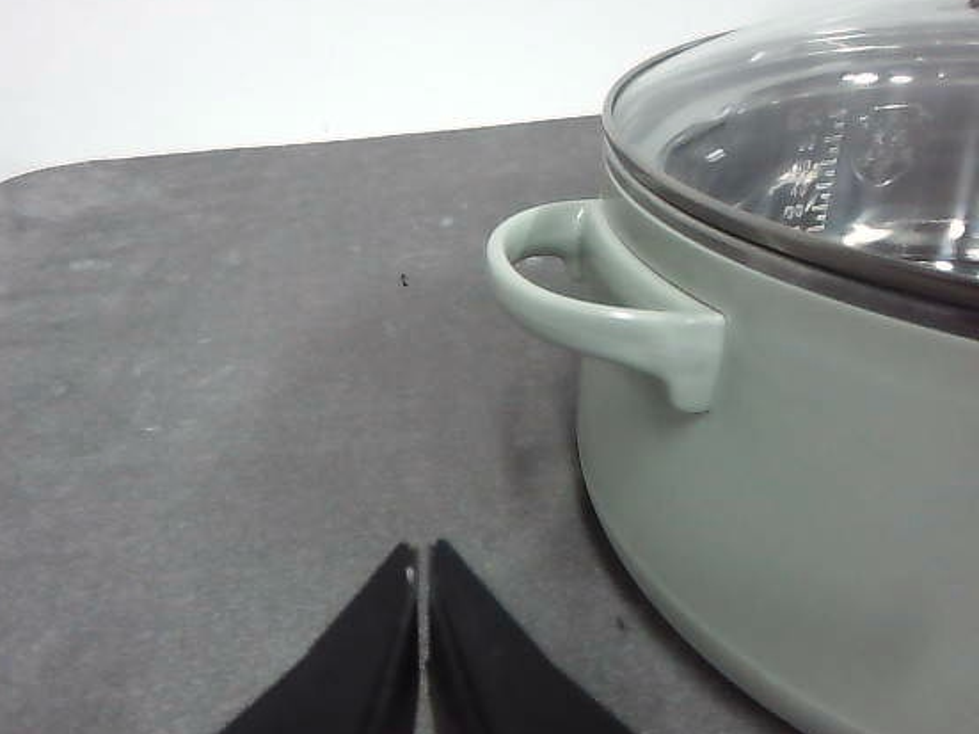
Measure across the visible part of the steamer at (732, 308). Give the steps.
True size ~ 21.6 cm
Edges: (732, 31), (732, 681)
Size in the image = 681 - 31 = 650 px
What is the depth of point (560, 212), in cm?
22.6
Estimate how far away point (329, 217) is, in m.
0.575
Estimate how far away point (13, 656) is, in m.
0.269
